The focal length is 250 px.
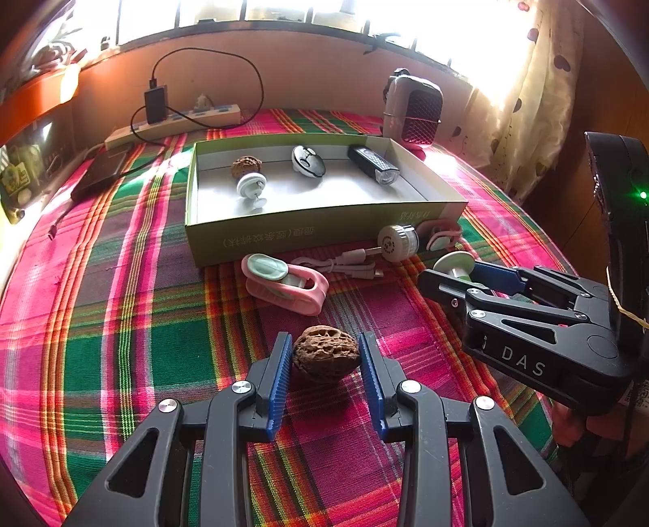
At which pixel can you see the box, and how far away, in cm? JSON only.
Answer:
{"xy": [308, 231], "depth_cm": 16.1}

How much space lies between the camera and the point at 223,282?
0.482ft

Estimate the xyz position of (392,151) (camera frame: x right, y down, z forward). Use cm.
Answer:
(8.7, -16.1, 28.6)

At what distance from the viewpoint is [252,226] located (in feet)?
0.459

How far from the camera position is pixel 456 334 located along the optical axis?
0.149 metres

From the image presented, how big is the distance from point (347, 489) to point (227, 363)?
0.087 m

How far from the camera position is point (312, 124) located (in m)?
0.397

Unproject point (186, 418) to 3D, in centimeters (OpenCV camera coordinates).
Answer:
(-4.5, 4.7, 6.3)

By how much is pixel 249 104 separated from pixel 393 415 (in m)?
0.578

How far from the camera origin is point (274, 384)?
0.265ft

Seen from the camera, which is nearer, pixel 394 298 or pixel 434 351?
pixel 434 351

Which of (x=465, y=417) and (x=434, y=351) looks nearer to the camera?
(x=465, y=417)

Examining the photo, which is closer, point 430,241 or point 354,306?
point 354,306

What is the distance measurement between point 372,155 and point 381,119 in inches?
14.93

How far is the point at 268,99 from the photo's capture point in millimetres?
435

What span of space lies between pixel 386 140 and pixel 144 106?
38.9cm

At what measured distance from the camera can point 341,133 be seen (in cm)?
38.2

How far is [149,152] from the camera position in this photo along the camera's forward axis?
10.64 inches
